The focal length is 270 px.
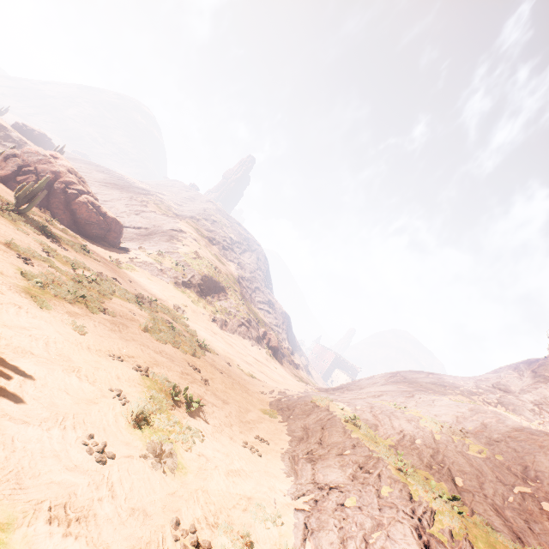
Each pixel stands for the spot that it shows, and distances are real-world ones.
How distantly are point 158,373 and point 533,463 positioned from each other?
16.0 m

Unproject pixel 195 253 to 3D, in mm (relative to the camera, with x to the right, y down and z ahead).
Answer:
(-11897, -3151, 41156)

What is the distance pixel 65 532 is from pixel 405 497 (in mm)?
8201

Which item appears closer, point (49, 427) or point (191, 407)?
point (49, 427)

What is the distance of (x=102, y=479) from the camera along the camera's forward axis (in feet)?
15.3

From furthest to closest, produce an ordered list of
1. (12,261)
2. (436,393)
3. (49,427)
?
(436,393) → (12,261) → (49,427)

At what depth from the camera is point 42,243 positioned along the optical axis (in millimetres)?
14555

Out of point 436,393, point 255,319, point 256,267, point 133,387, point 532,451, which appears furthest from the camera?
point 256,267

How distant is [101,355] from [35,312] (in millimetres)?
2241

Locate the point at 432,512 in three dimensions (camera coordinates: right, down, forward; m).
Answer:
(4.26, 6.40, 7.38)

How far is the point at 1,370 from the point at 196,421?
17.4 feet

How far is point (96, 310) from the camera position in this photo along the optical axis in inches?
440

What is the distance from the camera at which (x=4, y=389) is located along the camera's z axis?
4.96 m

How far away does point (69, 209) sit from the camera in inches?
990

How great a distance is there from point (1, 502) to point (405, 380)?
118 feet

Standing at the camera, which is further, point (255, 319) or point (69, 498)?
point (255, 319)

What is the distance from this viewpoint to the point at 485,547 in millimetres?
6961

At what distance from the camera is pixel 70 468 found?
4480 millimetres

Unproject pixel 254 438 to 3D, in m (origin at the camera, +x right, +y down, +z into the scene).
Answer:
(-0.77, 6.29, 10.52)

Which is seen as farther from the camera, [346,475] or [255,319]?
[255,319]

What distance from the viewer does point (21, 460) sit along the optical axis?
4.05 metres

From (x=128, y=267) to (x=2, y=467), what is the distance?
25.2m

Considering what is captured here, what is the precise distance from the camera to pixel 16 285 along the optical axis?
885 centimetres
